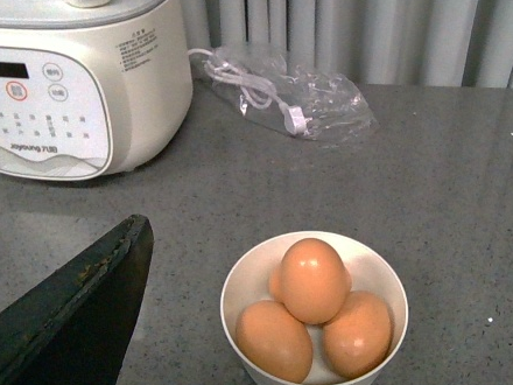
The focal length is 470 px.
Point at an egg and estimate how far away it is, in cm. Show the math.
Position in the image: (314, 278)
Edge pixels: (284, 255), (341, 307)
Span in the image = √((341 - 284)² + (307 - 255)²) = 77 px
Actual span ≈ 4.6 cm
Depth = focal length · actual span / span in the image = 470 · 4.6 / 77 = 28.1 cm
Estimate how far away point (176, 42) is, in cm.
48.1
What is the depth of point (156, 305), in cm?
34.1
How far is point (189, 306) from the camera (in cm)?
34.1
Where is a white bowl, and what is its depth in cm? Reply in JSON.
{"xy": [370, 258], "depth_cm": 32.7}
